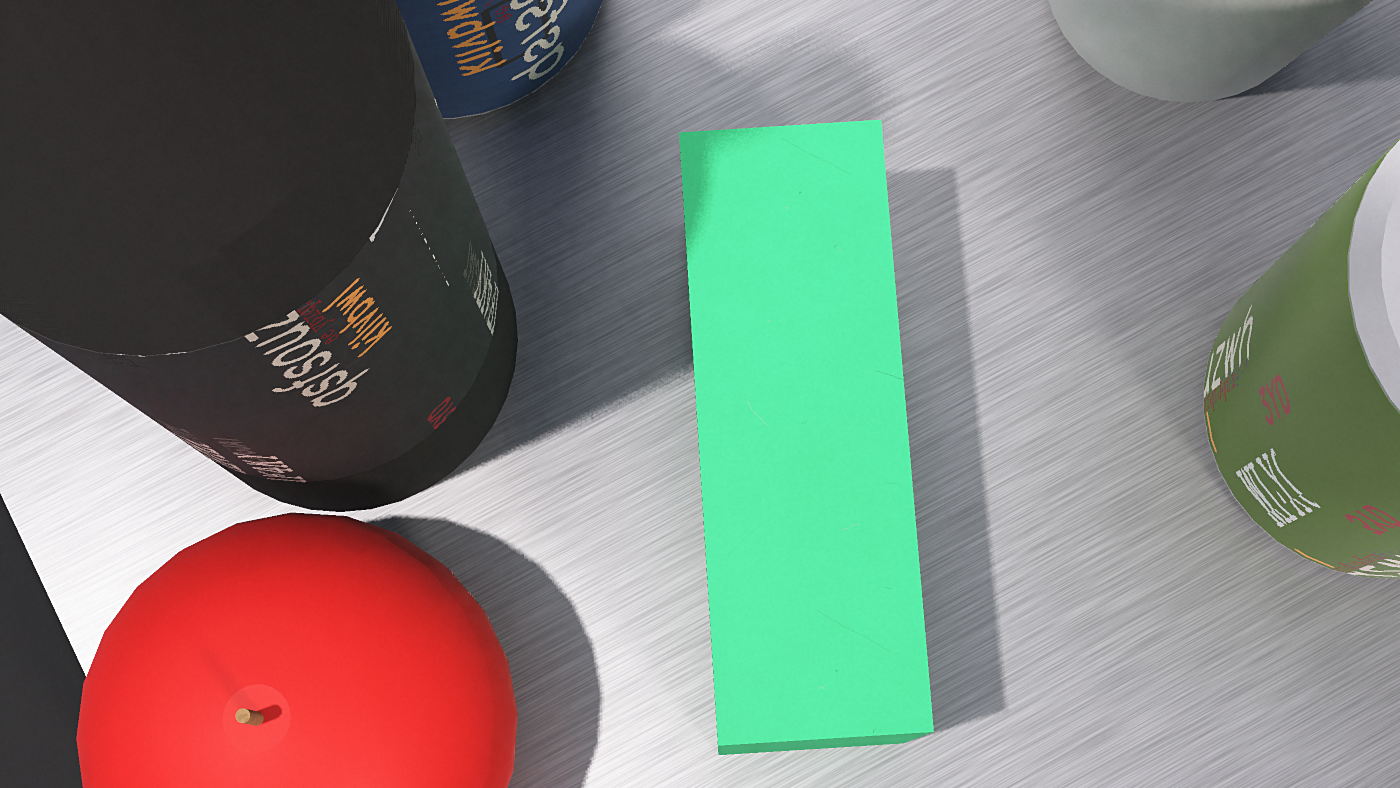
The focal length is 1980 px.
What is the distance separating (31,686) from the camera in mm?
425

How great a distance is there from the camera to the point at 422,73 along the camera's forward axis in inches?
12.10

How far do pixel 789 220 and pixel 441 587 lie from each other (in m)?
0.096

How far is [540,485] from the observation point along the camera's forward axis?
1.414 ft

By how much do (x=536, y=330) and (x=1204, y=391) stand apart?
0.479ft

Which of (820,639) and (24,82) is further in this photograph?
(820,639)

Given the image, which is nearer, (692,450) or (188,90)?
(188,90)

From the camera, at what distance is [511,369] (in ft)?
1.416

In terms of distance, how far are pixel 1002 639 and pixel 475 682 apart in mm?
120

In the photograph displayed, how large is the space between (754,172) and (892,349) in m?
0.044

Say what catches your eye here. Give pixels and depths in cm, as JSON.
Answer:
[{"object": "block", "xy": [803, 440], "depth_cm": 37.1}]

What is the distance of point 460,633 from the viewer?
1.208 ft

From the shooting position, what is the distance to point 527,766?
0.419 m

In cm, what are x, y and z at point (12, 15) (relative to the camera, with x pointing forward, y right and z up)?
(21.2, -7.3, 4.0)

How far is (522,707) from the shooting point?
0.421 meters

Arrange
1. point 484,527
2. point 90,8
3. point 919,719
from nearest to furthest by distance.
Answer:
point 90,8, point 919,719, point 484,527

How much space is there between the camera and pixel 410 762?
1.153ft

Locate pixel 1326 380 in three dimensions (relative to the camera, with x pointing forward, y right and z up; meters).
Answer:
(0.348, 0.110, 0.002)
